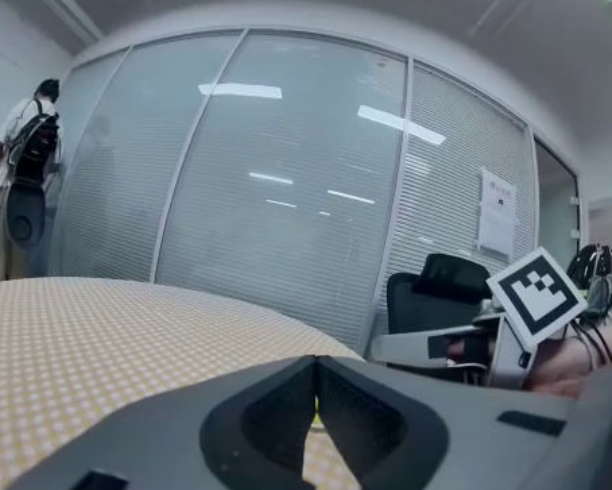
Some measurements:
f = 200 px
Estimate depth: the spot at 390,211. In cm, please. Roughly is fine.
93
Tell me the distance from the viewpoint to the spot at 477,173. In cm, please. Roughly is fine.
96
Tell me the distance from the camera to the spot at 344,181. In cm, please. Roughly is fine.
93
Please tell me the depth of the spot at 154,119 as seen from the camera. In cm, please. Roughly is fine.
93
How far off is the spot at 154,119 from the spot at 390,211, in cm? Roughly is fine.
141
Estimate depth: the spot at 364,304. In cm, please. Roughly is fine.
89
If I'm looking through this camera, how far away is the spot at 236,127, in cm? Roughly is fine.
94
